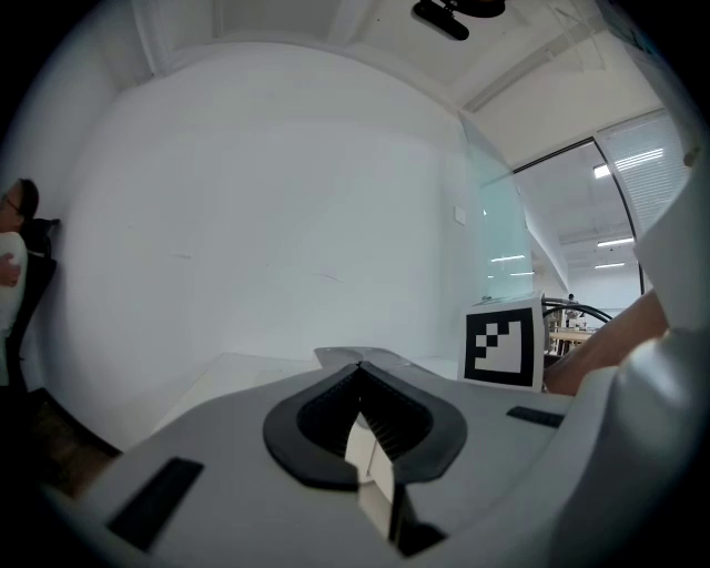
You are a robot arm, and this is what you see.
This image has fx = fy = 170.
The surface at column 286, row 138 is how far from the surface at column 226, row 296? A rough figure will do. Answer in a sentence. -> The 3D distance between the surface at column 226, row 296 and the surface at column 286, row 138 comes to 0.58 m.
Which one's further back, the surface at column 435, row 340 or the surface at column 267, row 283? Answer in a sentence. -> Between the surface at column 435, row 340 and the surface at column 267, row 283, the more distant from the lens is the surface at column 435, row 340.
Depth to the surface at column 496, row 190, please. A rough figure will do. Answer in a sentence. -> The camera is separated from the surface at column 496, row 190 by 0.89 m.
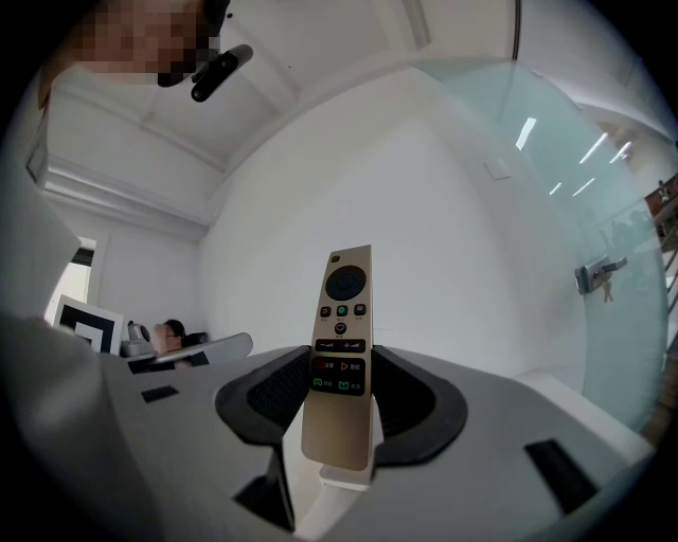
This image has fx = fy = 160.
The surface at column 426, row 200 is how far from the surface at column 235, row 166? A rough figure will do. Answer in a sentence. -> The 3D distance between the surface at column 235, row 166 and the surface at column 426, row 200 comes to 2.18 m.
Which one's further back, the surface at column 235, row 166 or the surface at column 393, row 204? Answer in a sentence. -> Between the surface at column 235, row 166 and the surface at column 393, row 204, the more distant from the lens is the surface at column 235, row 166.
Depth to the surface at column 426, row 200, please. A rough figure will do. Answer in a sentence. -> The camera is separated from the surface at column 426, row 200 by 0.49 m.
